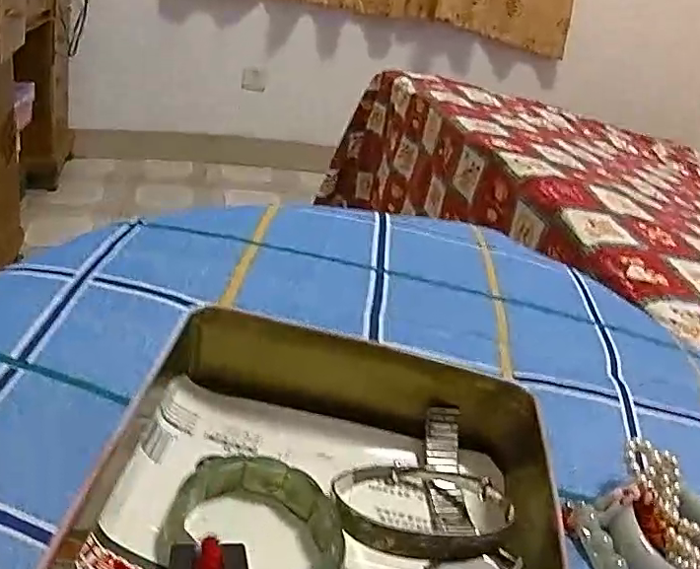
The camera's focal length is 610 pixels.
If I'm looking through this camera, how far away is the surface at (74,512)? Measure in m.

0.137 metres.

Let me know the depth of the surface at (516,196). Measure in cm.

80.2 centimetres.

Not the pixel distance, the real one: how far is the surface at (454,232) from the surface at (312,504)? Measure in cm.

30.1 centimetres.

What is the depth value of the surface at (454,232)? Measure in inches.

18.3 inches.

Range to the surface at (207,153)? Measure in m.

2.244 metres.

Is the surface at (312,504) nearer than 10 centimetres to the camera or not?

No.

